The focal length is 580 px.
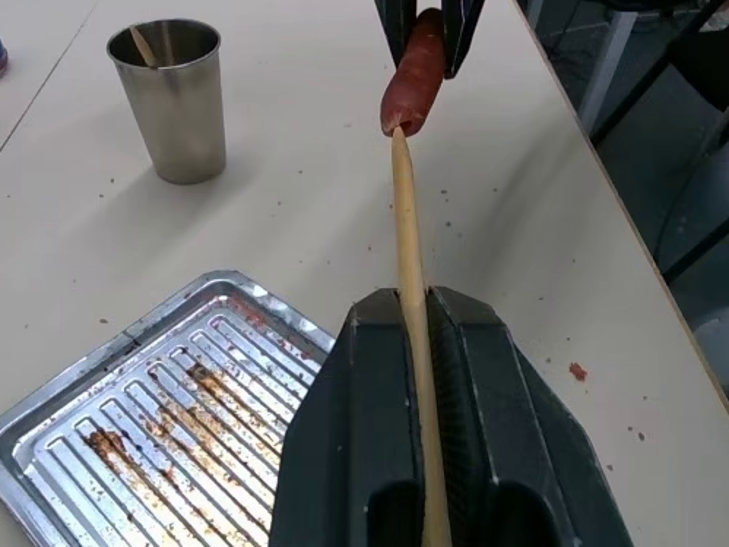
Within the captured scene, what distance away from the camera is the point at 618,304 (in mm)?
309

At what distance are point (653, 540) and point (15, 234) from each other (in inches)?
13.93

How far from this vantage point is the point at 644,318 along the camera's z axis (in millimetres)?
303

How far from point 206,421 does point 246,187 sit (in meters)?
0.173

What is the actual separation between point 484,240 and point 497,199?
4.1 centimetres

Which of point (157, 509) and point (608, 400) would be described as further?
point (608, 400)

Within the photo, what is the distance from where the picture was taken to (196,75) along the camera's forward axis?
0.323 metres

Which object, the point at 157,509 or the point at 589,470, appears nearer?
the point at 589,470

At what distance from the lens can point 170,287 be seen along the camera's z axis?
30.1 cm

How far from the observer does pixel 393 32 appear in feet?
0.684

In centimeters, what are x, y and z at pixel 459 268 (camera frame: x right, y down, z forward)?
(5.3, -0.3, 32.4)

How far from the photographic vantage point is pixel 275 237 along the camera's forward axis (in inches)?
13.35

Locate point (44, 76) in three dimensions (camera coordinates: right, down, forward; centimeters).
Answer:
(-25.9, -15.9, 46.4)

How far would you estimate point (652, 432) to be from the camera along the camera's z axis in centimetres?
25.5

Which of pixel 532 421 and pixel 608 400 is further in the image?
pixel 608 400

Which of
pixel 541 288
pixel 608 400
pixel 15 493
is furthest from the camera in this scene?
pixel 541 288

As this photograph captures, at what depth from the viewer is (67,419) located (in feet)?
0.794

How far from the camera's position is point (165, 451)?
0.236m

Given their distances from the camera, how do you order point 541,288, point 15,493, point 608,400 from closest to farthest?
point 15,493 < point 608,400 < point 541,288

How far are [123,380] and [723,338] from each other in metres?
0.413

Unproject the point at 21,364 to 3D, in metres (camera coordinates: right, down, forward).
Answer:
(-0.156, 0.042, 0.262)

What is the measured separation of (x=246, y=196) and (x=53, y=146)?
14.7 cm

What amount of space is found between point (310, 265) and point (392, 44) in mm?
142
